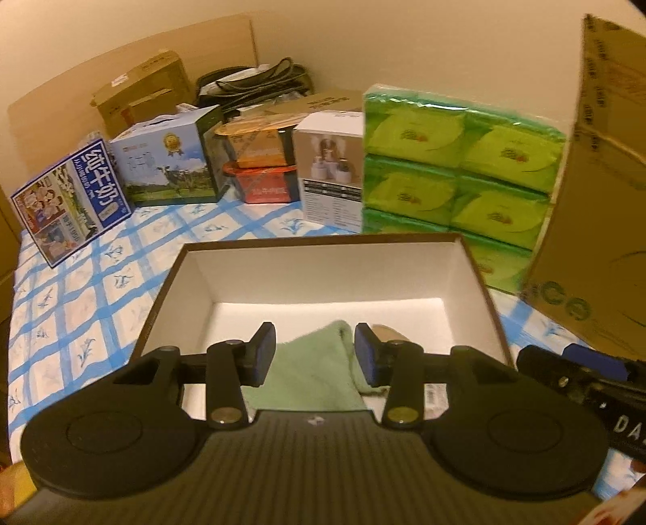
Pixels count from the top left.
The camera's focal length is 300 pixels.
Please compare the green towel at (x=311, y=372) and the blue-checked cloth at (x=81, y=291) and say which is nearer to the camera.
green towel

In terms of depth, which comes first from the camera: the spot at (x=132, y=464) or the white box at (x=331, y=170)?
spot at (x=132, y=464)

How much more distant than the spot at (x=511, y=296) is the spot at (x=277, y=8)? In inches, please. No need to be exact.
28

Can you see whether the spot at (x=263, y=32) or the spot at (x=346, y=59) is farther from the camera?
spot at (x=263, y=32)

Depth estimate for the spot at (x=222, y=228), please. In inches, please. No need to be exact.
23

Please tell me the depth of the spot at (x=212, y=86) as seen from the camera. In inches, please. No need to be exact.
43

Based on this photo, what's the distance between the green towel at (x=311, y=372) and the blue-checked cloth at (x=81, y=291)? In inches, please. No need to be exact.
20

